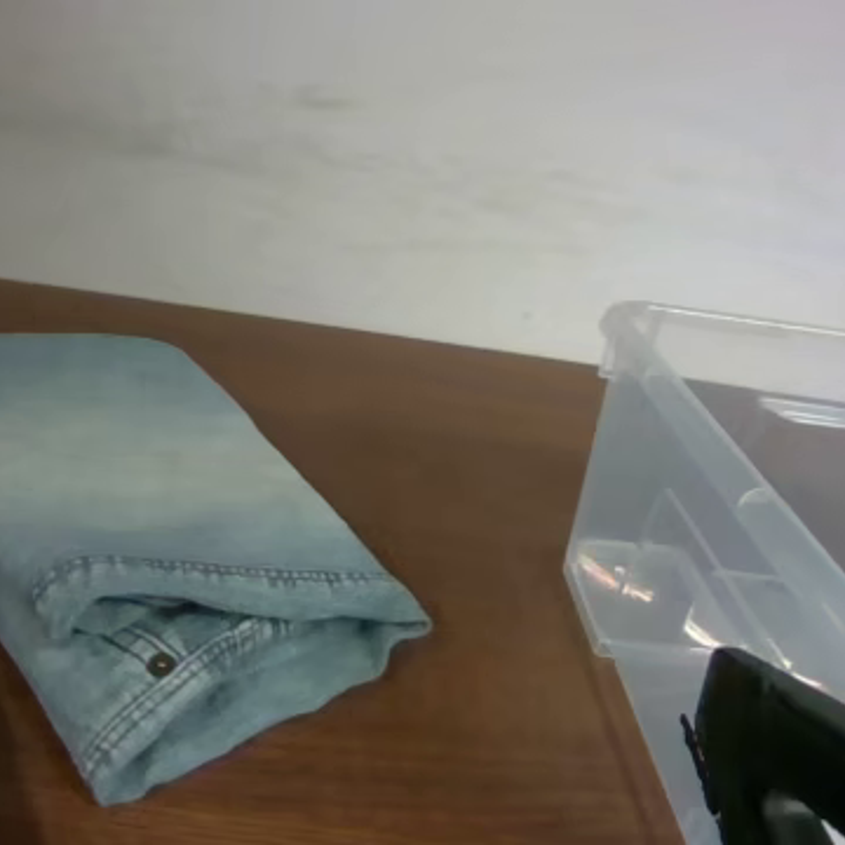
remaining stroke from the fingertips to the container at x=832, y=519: 0.26 m.
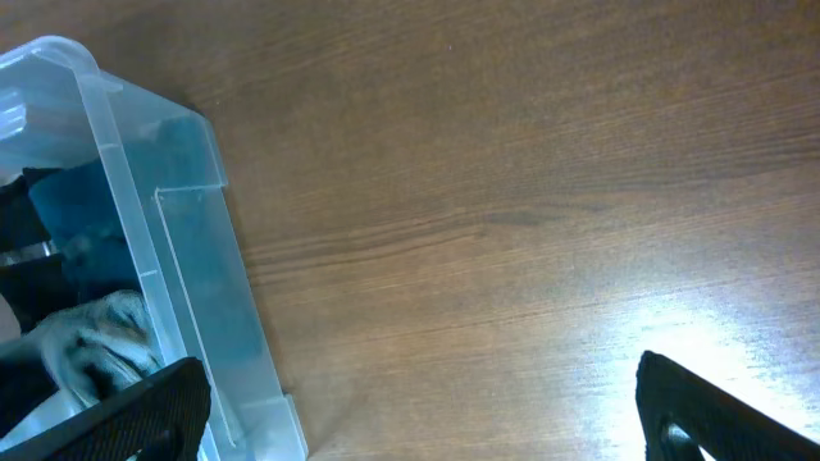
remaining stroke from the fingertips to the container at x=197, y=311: 0.17 m.
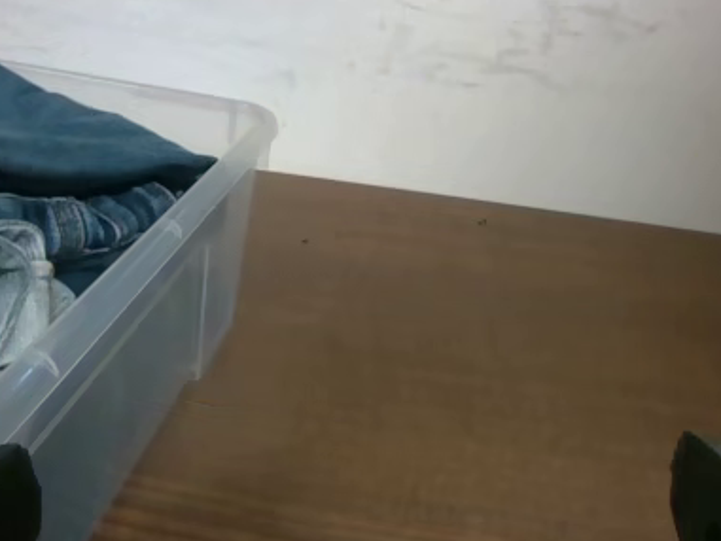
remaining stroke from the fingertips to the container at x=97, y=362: 0.08 m.
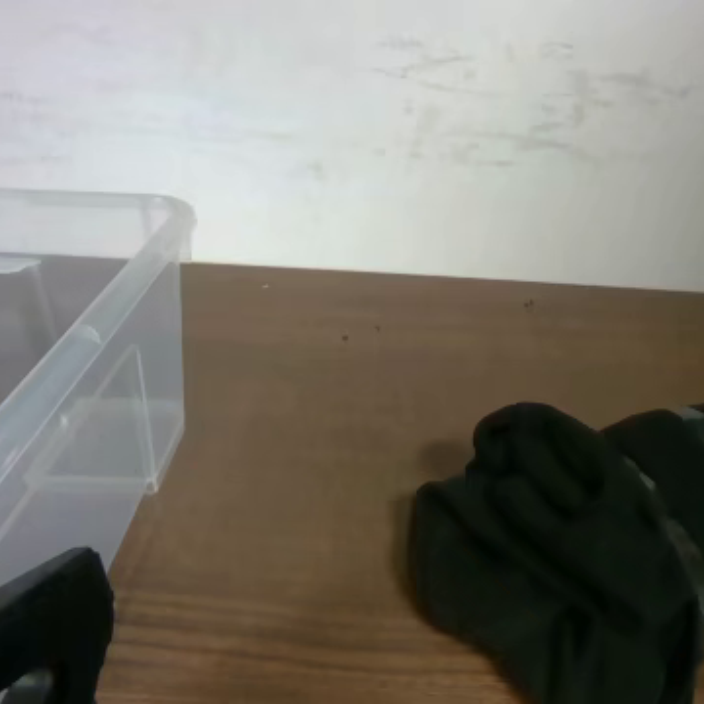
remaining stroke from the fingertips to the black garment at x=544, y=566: 0.13 m.
